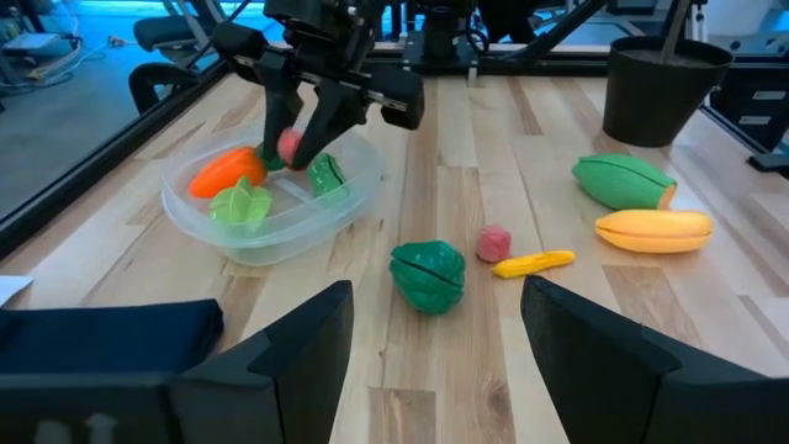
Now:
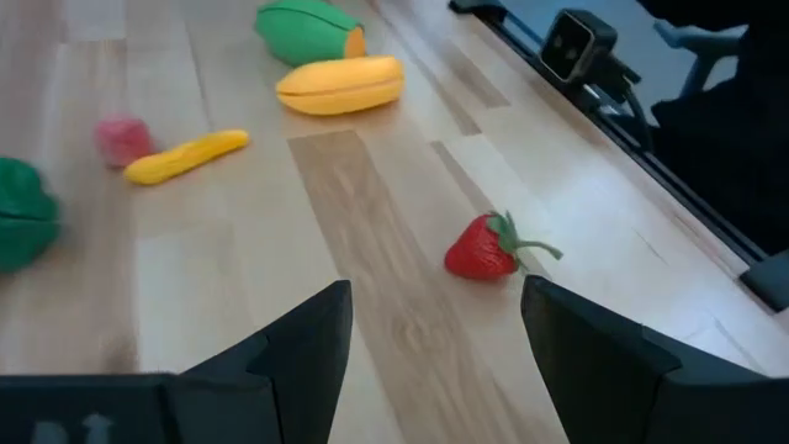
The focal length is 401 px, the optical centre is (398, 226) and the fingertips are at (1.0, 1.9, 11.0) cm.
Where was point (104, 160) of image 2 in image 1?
[478, 256]
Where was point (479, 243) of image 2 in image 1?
out of view
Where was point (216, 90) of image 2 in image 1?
[542, 216]
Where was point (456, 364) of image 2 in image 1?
out of view
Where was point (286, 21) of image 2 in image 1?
[605, 172]
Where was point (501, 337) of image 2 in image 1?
out of view
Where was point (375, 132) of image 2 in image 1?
[680, 274]
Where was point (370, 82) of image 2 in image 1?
[680, 232]
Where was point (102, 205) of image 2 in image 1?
[477, 286]
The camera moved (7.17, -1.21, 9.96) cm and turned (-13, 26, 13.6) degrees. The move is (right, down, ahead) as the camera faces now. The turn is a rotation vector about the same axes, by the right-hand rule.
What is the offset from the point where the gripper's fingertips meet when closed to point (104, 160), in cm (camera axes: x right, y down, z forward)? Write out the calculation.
Same point in image 1: (478, 256)
Lens distortion: small
Without the rotation = (478, 256) rotated by (13, -26, -13.6) degrees = (287, 166)
Disparity in x = 287 - 104 = 183 px
Pixels from centre = 287 - 398 = -111 px
Depth = (focal length × move right - pixels from centre × move ahead) / disparity = (401 × 7.17 - (-111) × 9.96) / 183 = (2875.17 - (-1105.56)) / 183 = 3980.73 / 183 = 21.8 cm
Right of the camera ≈ -16.2 cm
Down from the camera ≈ -3.6 cm
From the fingertips = (right, down, depth) - fingertips = (-16.2, -3.6, 21.8) - (1.0, 1.9, 11.0) = (-17.2, -5.5, 10.8) cm
Would the fingertips close on that exact spot? no
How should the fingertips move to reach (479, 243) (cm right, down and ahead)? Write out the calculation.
Same point in image 1: out of view, so can't triangulate
Depth ≈ 19.0 cm
Right of the camera = (x - centre x) × depth / focal length = (479 - 398) × 19.0 / 401 = 3.8 cm
Down from the camera = (y - centre y) × depth / focal length = (243 - 226) × 19.0 / 401 = 0.8 cm
From the fingertips = (right, down, depth) - fingertips = (3.8, 0.8, 19.0) - (1.0, 1.9, 11.0) = (2.8, -1.1, 8.0) cm
Would the fingertips close on that exact spot? no
